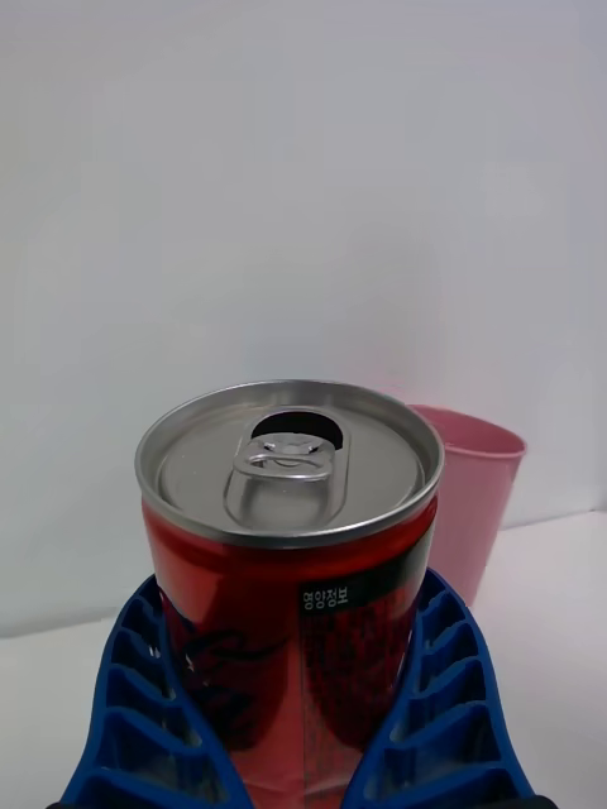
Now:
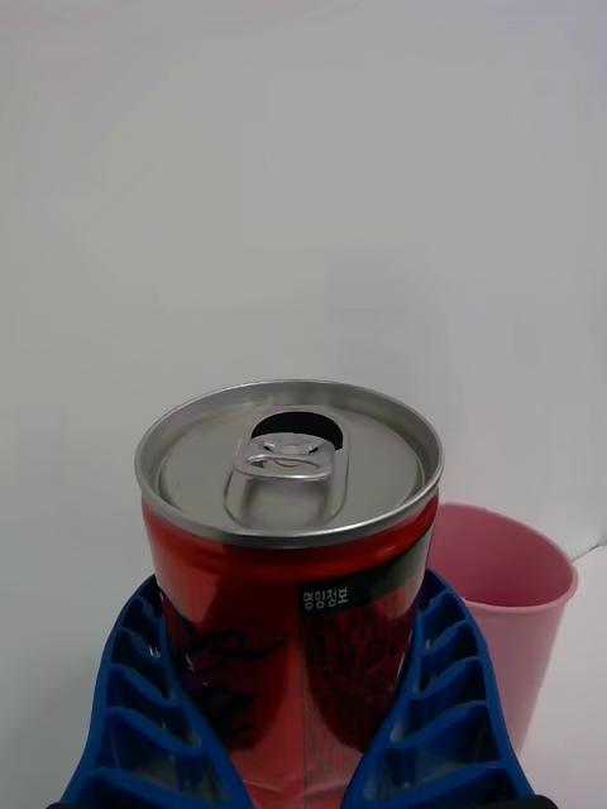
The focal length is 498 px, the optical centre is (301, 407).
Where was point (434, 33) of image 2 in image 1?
[460, 35]
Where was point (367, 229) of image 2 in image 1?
[397, 174]
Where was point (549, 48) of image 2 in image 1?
[559, 52]
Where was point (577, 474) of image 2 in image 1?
[574, 428]
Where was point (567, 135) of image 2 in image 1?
[573, 124]
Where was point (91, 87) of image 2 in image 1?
[224, 56]
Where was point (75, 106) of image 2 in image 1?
[213, 66]
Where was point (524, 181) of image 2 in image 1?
[531, 156]
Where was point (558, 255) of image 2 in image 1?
[561, 224]
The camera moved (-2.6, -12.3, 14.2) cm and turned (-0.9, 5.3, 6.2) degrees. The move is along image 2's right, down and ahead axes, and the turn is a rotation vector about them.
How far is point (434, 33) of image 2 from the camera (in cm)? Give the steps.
In image 1: (460, 35)
Lens distortion: small
Without the rotation = (460, 35) rotated by (0.9, -5.3, -6.2) degrees = (372, 18)
Parallax in x = 372 - 434 = -62 px
Pixels from centre = 372 - 301 = 71 px
Depth = (focal length × move right - pixels from centre × move ahead) / parallax = (498 × (-2.6) - 71 × 14.2) / (-62) = (-1294.8 - 1008.2) / (-62) = -2303 / (-62) = 37.1 cm
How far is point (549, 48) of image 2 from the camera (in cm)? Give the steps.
In image 1: (559, 52)
Lens distortion: small
Without the rotation = (559, 52) rotated by (0.9, -5.3, -6.2) degrees = (467, 31)
Parallax in x = 467 - 549 = -82 px
Pixels from centre = 467 - 301 = 166 px
Depth = (focal length × move right - pixels from centre × move ahead) / parallax = (498 × (-2.6) - 166 × 14.2) / (-82) = (-1294.8 - 2357.2) / (-82) = -3652 / (-82) = 44.5 cm
